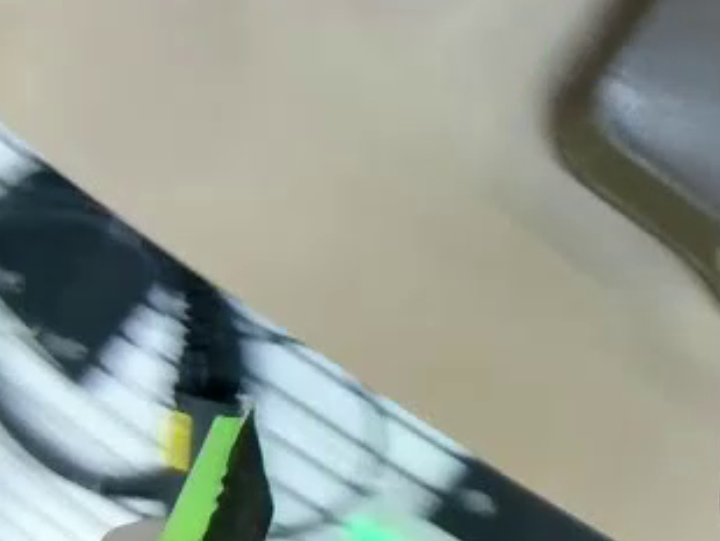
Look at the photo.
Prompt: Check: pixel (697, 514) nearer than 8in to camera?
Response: No

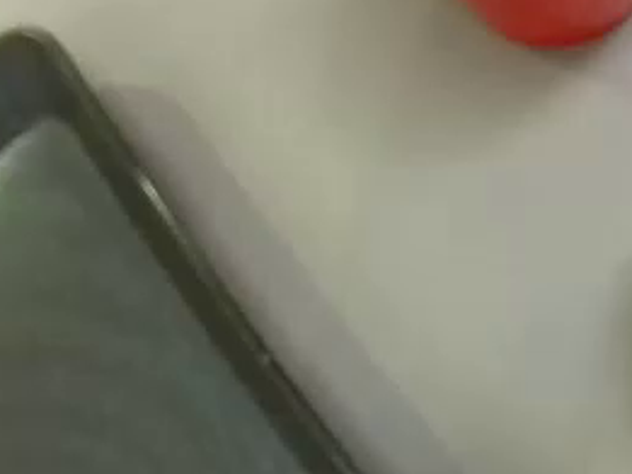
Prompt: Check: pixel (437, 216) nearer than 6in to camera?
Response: No

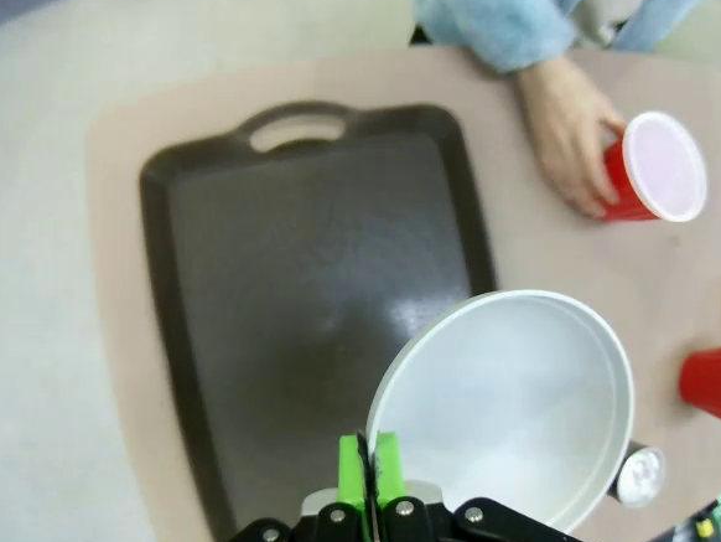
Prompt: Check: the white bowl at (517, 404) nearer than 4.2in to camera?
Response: No

